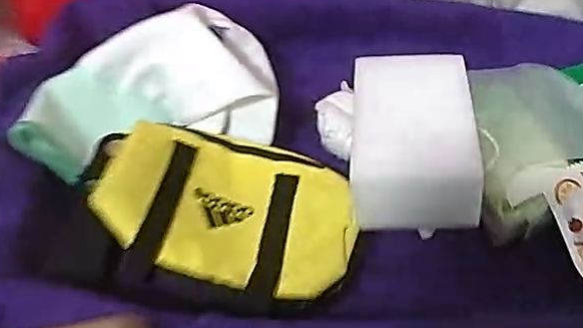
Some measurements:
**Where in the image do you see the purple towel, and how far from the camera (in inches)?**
<413, 323>, 9.0 in

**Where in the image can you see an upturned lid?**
I can't spot any upturned lid.

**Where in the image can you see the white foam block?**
<413, 142>

